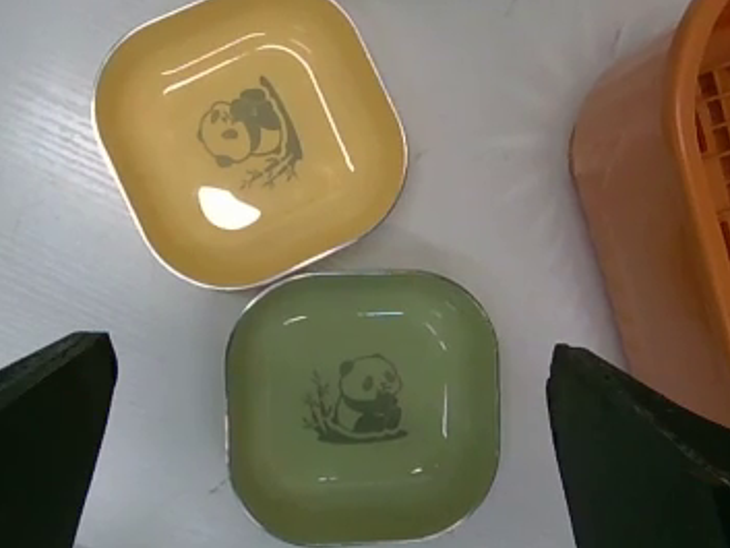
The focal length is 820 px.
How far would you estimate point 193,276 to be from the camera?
42.0 centimetres

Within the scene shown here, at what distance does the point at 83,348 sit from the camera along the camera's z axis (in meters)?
0.137

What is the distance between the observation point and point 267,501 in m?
0.435

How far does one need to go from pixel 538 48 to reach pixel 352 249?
0.512 ft

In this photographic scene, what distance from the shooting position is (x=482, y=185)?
46.0 centimetres

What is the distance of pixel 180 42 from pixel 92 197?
0.095 metres

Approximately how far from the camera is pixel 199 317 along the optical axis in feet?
1.448

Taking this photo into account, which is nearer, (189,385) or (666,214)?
(666,214)

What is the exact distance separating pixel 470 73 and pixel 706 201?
7.48 inches

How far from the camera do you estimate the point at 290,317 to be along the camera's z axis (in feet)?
1.457

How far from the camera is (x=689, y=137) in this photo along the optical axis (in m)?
0.299

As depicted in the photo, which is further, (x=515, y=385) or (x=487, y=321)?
(x=515, y=385)

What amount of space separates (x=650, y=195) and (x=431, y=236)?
141mm

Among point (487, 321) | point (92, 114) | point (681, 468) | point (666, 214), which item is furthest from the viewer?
point (487, 321)

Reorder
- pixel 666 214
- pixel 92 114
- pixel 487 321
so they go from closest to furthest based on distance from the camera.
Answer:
1. pixel 666 214
2. pixel 92 114
3. pixel 487 321

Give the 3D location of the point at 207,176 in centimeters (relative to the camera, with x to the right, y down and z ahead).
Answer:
(-8.4, -5.2, 43.6)

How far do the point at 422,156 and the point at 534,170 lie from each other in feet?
0.214

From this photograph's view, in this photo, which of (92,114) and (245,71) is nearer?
(92,114)

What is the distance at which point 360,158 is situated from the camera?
444 millimetres

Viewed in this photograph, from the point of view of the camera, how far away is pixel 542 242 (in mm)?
466

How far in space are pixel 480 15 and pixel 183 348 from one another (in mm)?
248

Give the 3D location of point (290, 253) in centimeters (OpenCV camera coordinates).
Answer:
(-4.0, -1.1, 44.0)

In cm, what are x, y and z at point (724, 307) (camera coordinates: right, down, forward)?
(13.5, 1.2, 30.4)
